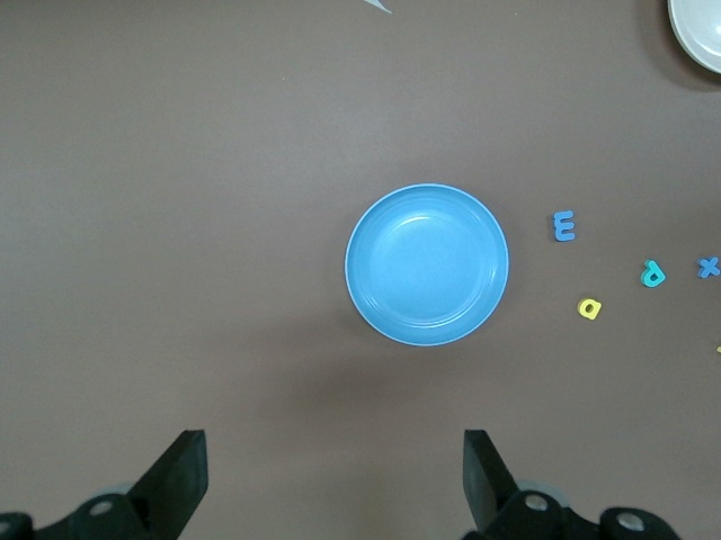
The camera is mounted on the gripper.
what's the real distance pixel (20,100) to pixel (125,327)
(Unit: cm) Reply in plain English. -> ~29.7cm
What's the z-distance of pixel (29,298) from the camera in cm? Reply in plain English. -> Around 54.9cm.
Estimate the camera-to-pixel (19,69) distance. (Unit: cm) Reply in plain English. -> I'd estimate 51.1cm.
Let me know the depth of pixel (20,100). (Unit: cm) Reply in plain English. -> Looks like 51.6cm.
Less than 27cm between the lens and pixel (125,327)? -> No
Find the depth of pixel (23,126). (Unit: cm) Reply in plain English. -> 52.0cm, roughly.
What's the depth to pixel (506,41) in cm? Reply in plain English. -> I'd estimate 51.5cm.
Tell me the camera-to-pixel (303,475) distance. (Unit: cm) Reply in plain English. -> About 58.7cm from the camera.
